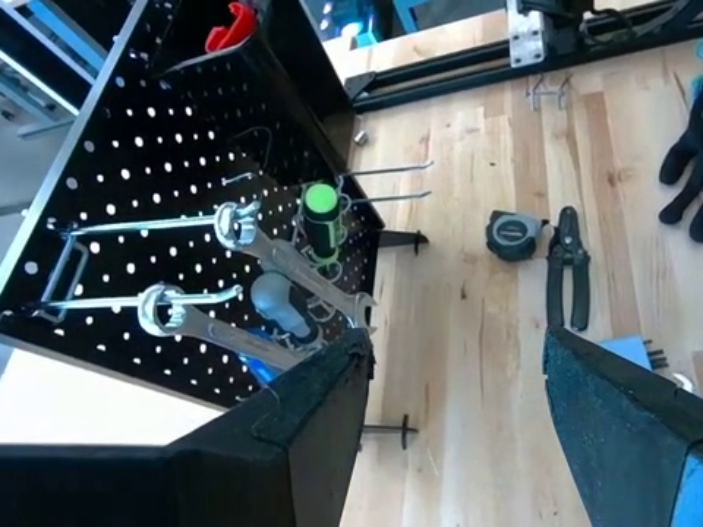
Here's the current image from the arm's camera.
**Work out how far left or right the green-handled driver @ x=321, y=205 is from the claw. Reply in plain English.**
Centering the tool tip on the green-handled driver @ x=321, y=205 calls for a sideways translation of 7.6 centimeters left.

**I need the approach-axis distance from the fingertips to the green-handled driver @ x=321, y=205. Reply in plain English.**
The forward distance from the fingertips along the gripper's axis to the green-handled driver @ x=321, y=205 is 21.8 centimeters.

